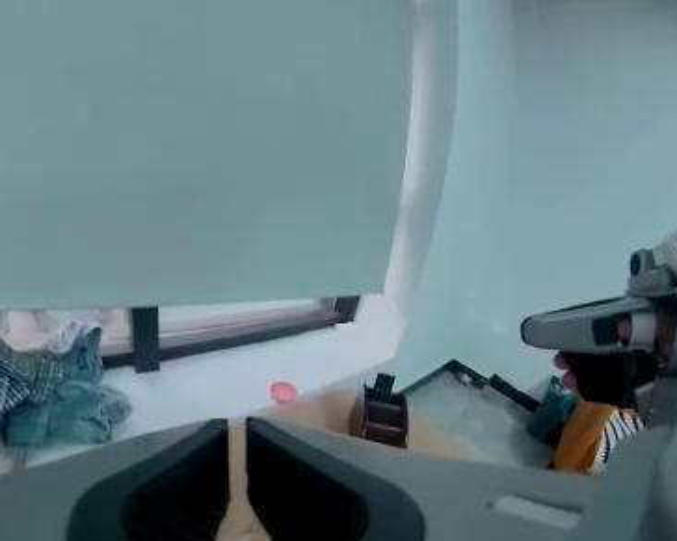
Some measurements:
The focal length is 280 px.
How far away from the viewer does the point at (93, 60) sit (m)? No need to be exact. 0.35 m.
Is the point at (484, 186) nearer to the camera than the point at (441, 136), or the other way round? The point at (441, 136).
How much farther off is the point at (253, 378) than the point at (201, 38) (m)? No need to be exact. 0.33 m.
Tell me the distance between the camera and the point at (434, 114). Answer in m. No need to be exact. 1.03 m.
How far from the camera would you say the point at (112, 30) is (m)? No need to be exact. 0.35 m.
